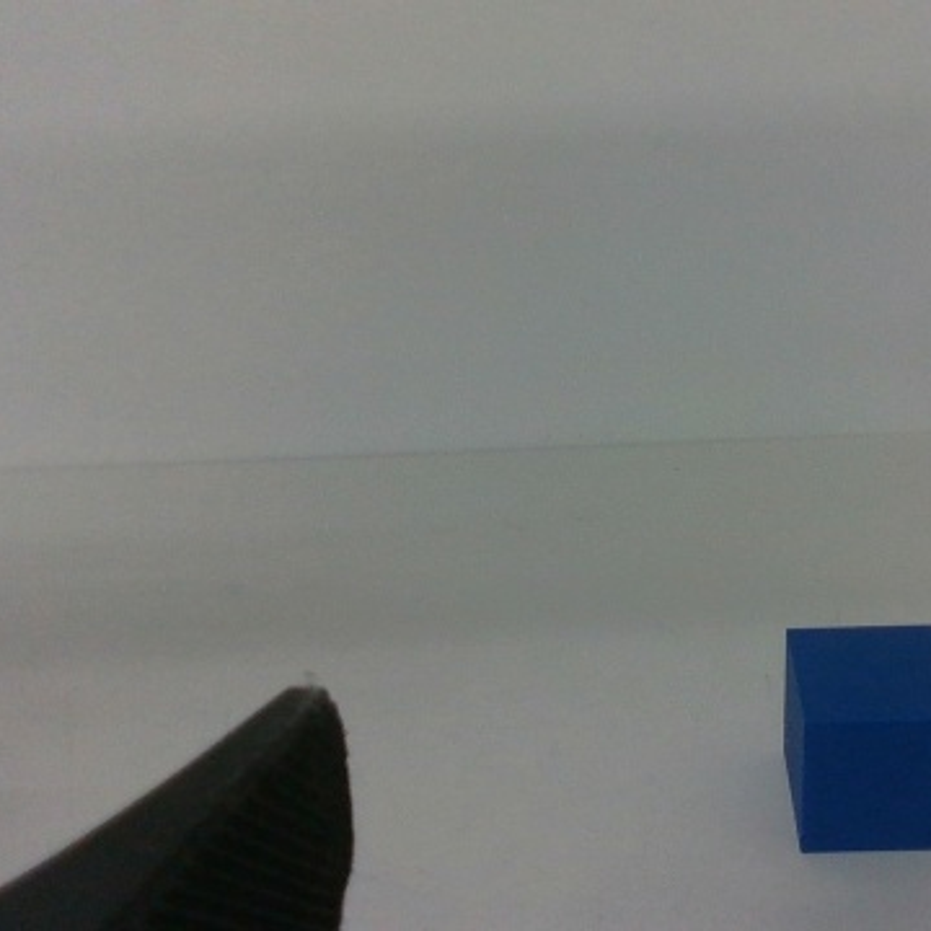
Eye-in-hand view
the blue cube at (880, 720) left/right of gripper = right
the blue cube at (880, 720) camera depth = 13.3 inches
